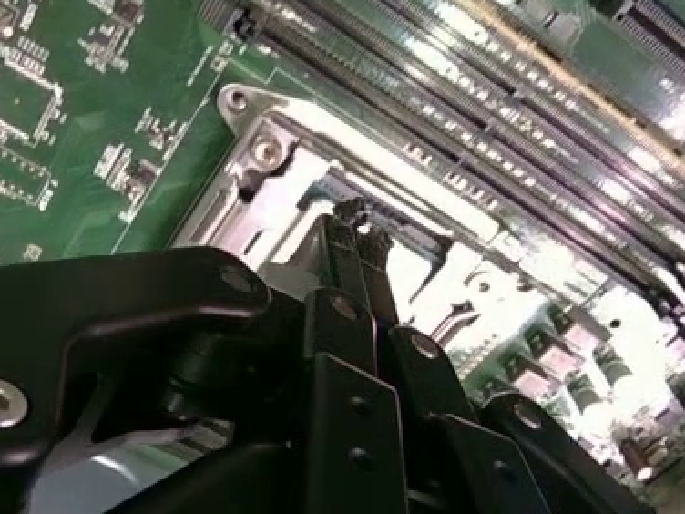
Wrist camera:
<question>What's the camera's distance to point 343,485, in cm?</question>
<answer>around 7.7 cm</answer>
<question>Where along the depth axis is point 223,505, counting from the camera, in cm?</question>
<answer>around 7.7 cm</answer>
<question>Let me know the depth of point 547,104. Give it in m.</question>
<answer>around 0.179 m</answer>
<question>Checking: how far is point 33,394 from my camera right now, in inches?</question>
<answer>around 2.9 in</answer>
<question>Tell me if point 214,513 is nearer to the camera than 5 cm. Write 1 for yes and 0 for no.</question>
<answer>0</answer>
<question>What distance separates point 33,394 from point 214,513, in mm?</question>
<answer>around 23 mm</answer>
